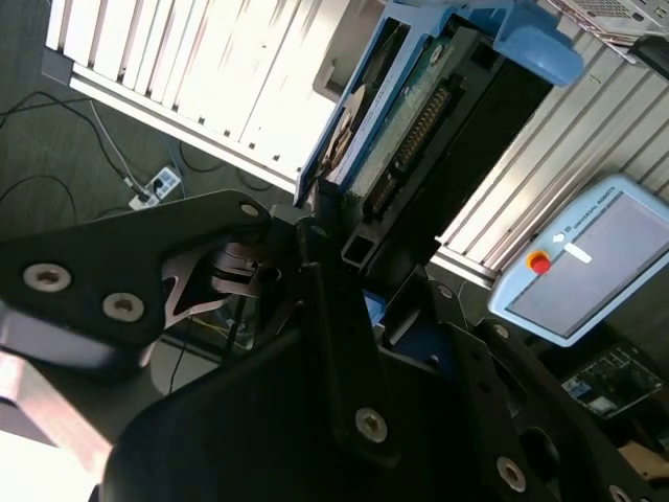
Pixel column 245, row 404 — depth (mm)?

~68 mm

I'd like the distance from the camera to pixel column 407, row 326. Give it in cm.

~12.6 cm

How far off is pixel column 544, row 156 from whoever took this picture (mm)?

~629 mm

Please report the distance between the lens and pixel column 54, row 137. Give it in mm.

~1461 mm

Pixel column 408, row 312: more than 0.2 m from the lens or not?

no

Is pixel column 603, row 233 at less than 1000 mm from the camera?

yes

